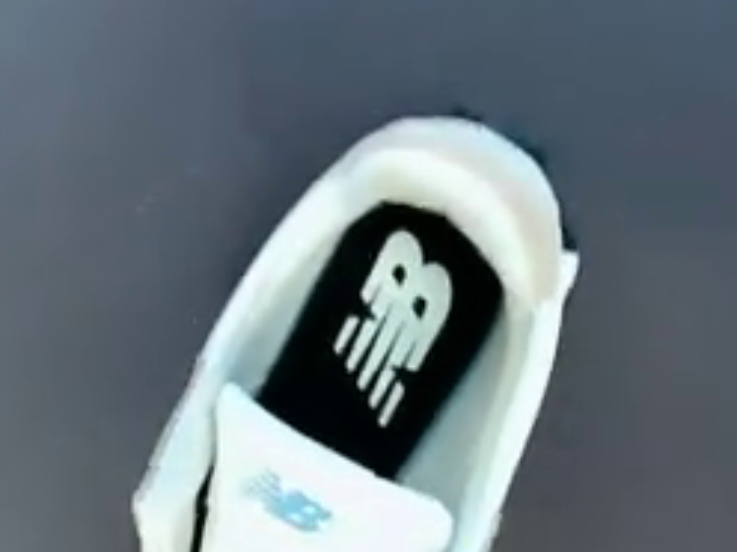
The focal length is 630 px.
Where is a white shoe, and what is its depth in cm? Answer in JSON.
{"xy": [349, 428], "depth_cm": 21.0}
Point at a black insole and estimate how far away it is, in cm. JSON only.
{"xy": [393, 324], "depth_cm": 20.5}
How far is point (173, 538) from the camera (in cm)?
16.4
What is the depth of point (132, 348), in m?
0.27
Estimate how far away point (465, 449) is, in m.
0.17
